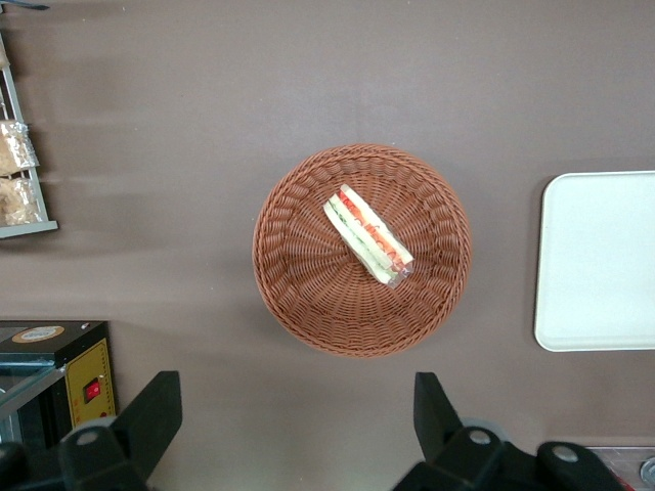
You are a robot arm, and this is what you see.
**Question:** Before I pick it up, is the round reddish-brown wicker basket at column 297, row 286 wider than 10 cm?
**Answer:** yes

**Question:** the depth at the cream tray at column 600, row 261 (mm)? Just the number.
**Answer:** 577

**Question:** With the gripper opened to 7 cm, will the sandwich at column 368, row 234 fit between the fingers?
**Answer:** yes

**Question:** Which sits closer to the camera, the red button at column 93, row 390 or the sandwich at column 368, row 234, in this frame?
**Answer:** sandwich

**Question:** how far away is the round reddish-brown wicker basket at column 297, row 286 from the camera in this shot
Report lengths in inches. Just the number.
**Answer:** 23.2

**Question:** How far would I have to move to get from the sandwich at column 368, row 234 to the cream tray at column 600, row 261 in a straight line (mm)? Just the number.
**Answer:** 361

